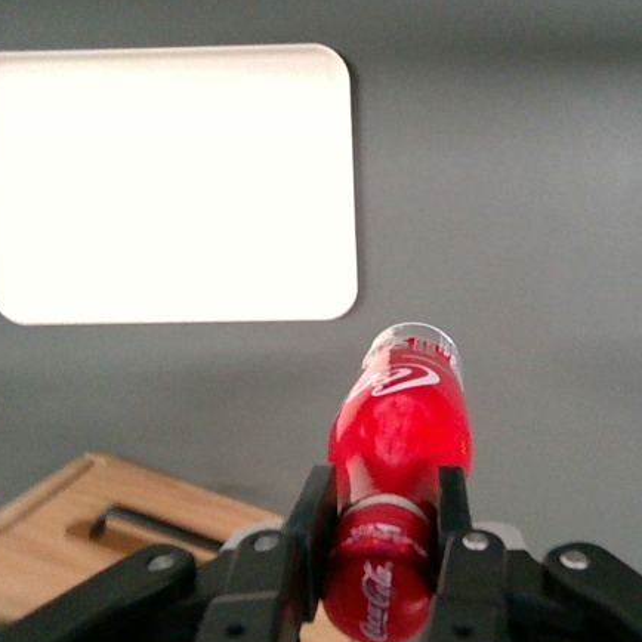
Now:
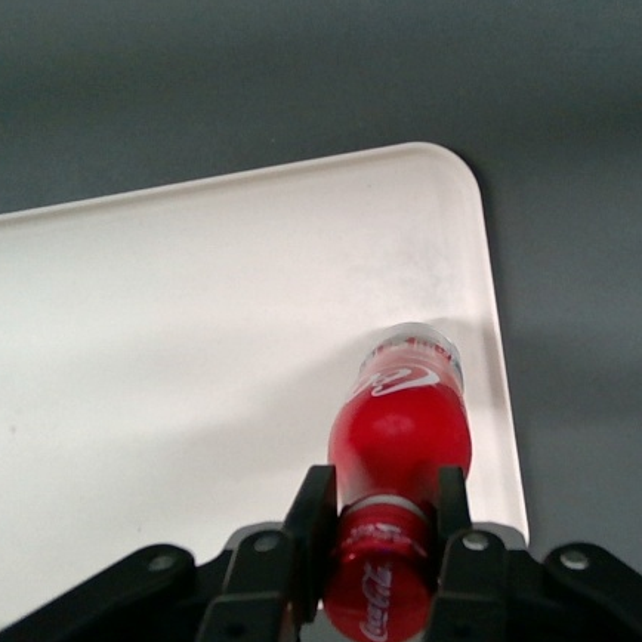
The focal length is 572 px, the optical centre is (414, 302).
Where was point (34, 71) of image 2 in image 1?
out of view
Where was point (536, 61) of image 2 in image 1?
[391, 10]
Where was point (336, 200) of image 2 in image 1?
[268, 73]
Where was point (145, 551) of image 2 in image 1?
on the gripper
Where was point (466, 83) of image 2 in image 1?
[350, 16]
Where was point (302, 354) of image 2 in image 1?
[237, 163]
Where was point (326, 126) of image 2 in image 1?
[268, 29]
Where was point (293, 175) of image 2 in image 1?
[245, 54]
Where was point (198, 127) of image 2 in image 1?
[193, 18]
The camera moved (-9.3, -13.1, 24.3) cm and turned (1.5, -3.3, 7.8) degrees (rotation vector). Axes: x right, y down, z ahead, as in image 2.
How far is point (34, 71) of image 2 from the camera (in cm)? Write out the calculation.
Match in image 1: out of view, so can't triangulate
Depth ~ 31.8 cm
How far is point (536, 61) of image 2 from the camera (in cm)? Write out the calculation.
Match in image 1: (391, 10)
Lens distortion: small
With the camera's turn undone = (391, 10) rotated by (-1.5, 3.3, -7.8) degrees = (386, 33)
Disparity in x = 386 - 536 = -150 px
Pixels from centre = 386 - 414 = -28 px
Depth = (focal length * move right - pixels from centre * move ahead) / disparity = (572 * (-9.3) - (-28) * 24.3) / (-150) = (-5319.6 - (-680.4)) / (-150) = -4639.2 / (-150) = 30.9 cm
